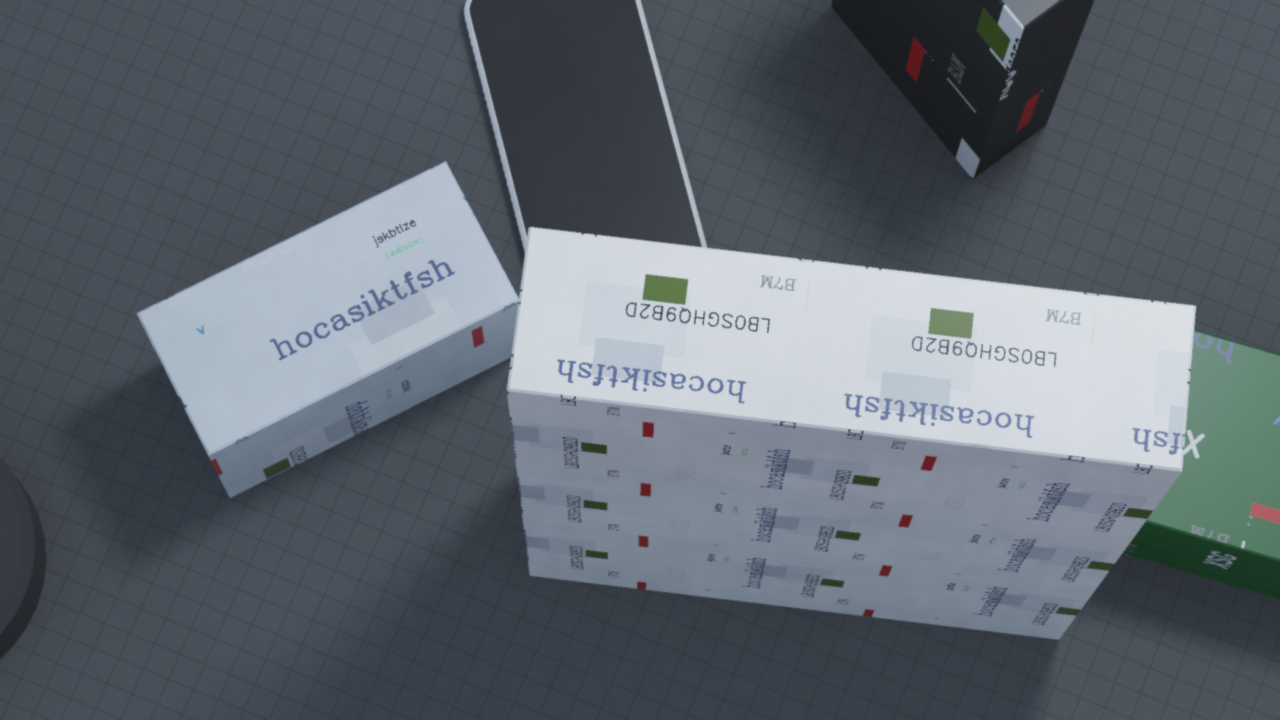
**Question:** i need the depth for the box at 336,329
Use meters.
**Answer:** approximately 1.28 m

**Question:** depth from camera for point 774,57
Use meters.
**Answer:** approximately 1.39 m

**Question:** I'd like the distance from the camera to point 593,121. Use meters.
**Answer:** approximately 1.37 m

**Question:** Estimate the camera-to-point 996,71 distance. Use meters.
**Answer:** approximately 1.26 m

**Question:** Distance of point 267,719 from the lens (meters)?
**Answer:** approximately 1.32 m

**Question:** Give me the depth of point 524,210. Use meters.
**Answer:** approximately 1.36 m

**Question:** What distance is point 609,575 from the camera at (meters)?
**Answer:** approximately 1.32 m

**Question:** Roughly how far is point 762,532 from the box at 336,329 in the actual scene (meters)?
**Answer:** approximately 0.19 m

